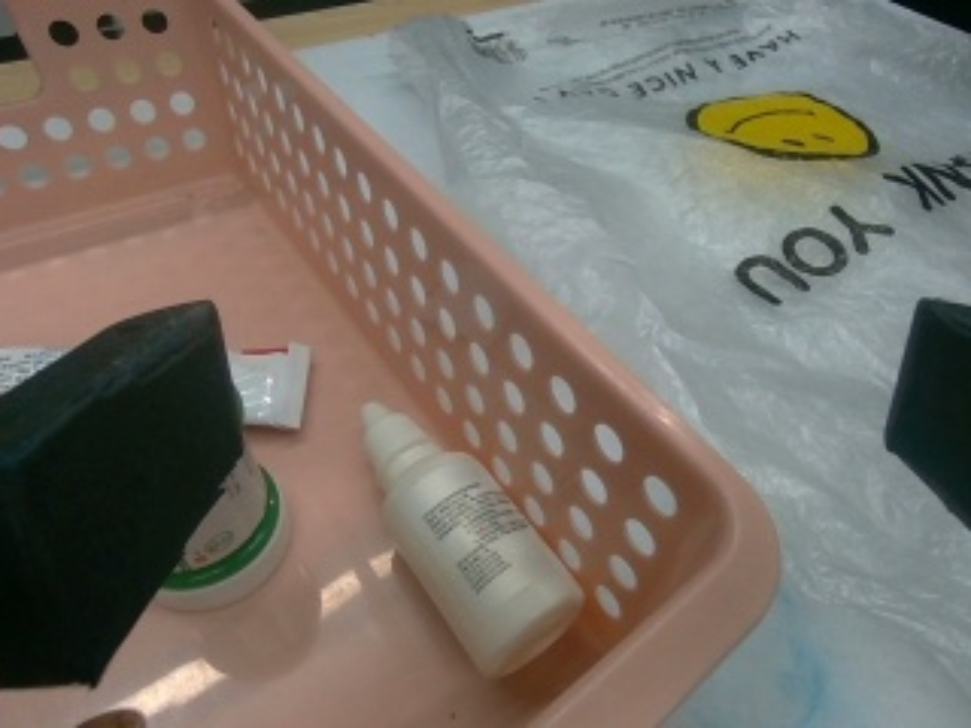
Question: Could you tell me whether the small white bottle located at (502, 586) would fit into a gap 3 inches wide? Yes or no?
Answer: yes

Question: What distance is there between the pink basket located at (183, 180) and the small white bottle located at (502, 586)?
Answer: 9.2 inches

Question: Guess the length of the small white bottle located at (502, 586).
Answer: 3.2 inches

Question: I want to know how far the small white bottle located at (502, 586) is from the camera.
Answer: 6.0 inches

